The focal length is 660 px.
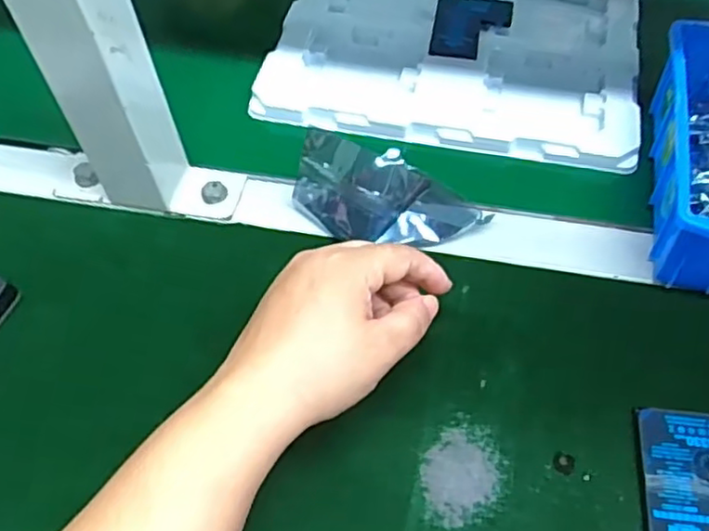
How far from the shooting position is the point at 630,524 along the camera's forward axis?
30.3cm

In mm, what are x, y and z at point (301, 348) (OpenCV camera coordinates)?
(-22, 35, 278)

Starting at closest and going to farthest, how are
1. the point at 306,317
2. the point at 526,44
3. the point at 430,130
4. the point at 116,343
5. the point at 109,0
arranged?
the point at 306,317
the point at 109,0
the point at 116,343
the point at 430,130
the point at 526,44

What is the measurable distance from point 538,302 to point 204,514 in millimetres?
236

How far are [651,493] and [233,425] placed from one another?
206 mm

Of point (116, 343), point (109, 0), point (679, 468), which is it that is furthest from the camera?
point (116, 343)

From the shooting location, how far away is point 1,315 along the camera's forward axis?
391 mm

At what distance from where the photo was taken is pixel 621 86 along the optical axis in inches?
19.40

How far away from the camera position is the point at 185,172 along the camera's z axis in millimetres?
450

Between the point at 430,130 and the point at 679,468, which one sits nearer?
the point at 679,468

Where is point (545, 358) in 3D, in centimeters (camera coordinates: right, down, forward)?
(11.0, 5.3, 36.5)

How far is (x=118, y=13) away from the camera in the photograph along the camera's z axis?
35.7cm

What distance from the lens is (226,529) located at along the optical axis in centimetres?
26.2

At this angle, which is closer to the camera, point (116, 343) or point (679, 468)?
point (679, 468)

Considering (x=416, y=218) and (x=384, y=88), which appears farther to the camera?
(x=384, y=88)

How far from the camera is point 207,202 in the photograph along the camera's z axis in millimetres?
443

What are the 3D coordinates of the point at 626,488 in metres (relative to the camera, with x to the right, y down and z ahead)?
(0.137, 0.112, 0.313)

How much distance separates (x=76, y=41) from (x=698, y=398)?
0.37 meters

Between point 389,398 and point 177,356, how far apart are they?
127 millimetres

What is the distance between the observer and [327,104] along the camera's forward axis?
0.49 meters

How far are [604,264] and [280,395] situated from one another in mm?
234

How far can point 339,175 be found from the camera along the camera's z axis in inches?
15.88

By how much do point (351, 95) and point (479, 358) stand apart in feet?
0.75
